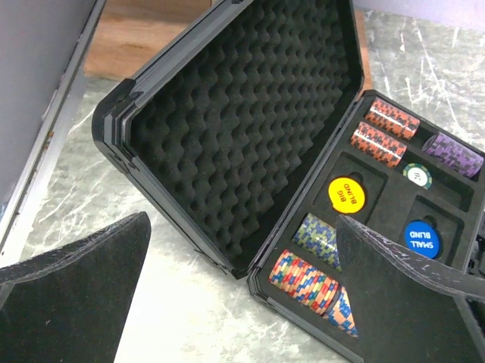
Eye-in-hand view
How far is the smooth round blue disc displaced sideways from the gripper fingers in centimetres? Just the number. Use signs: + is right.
21.2
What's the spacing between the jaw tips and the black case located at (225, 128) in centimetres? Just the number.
17.0
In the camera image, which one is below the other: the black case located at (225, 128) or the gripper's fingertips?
the gripper's fingertips
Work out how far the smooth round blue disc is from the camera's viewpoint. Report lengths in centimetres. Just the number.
40.3
